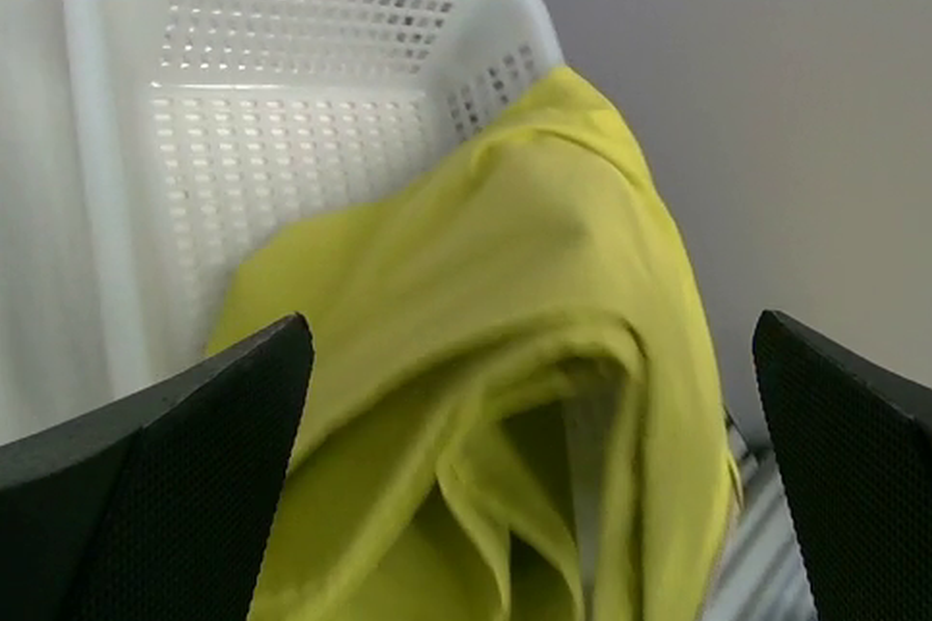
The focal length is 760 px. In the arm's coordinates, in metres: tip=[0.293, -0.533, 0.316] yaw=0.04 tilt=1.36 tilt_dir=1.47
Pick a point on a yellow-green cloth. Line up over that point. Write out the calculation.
Yellow-green cloth: pixel (518, 282)
Where the gripper would land: (205, 488)
Error right in the picture ≈ 0.065 m
Error up in the picture ≈ 0.060 m
Picture right, in the arm's axes = (cos(yaw), sin(yaw)) = (cos(0.04), sin(0.04)) = (0.999, 0.040)
Picture up, in the arm's axes = (-sin(yaw), cos(yaw)) = (-0.040, 0.999)
Move = error right × picture right + error up × picture up = 0.065 × (0.999, 0.040) + 0.060 × (-0.040, 0.999) = (0.063, 0.063) m
Target = tip + move = (0.293, -0.533) + (0.063, 0.063) = (0.356, -0.470) m
Distance to move = √(0.063² + 0.063²) = 0.089 m
Lined up to begin with (within 0.02 m)? 0.089 ≥ 0.02, so no
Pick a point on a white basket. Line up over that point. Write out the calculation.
White basket: pixel (273, 74)
Where the gripper would land: (205, 488)
Error right in the picture ≈ -0.005 m (as if seen from straight overhead; perspective puts the point's pixel right of the landing spot)
Error up in the picture ≈ 0.241 m
Picture right, in the arm's axes = (cos(yaw), sin(yaw)) = (cos(0.04), sin(0.04)) = (0.999, 0.040)
Picture up, in the arm's axes = (-sin(yaw), cos(yaw)) = (-0.040, 0.999)
Move = error right × picture right + error up × picture up = -0.005 × (0.999, 0.040) + 0.241 × (-0.040, 0.999) = (-0.015, 0.241) m
Target = tip + move = (0.293, -0.533) + (-0.015, 0.241) = (0.278, -0.292) m
Distance to move = √((-0.015)² + 0.241²) = 0.241 m
Lined up to begin with (within 0.02 m)? 0.241 ≥ 0.02, so no
